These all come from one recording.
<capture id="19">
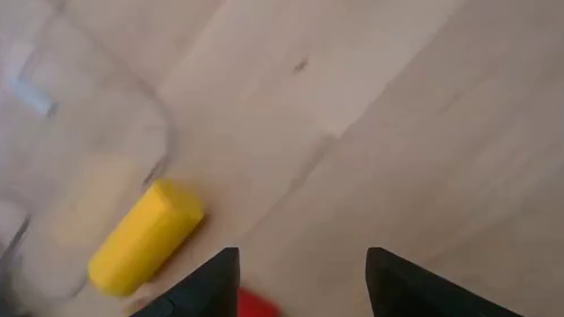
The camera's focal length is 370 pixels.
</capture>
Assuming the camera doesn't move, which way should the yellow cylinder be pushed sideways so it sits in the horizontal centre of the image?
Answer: right
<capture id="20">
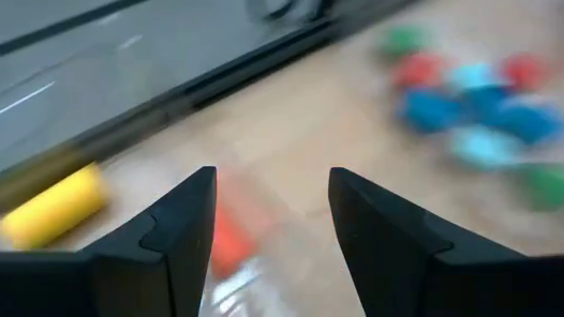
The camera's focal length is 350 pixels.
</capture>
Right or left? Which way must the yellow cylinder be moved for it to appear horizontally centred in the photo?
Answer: right
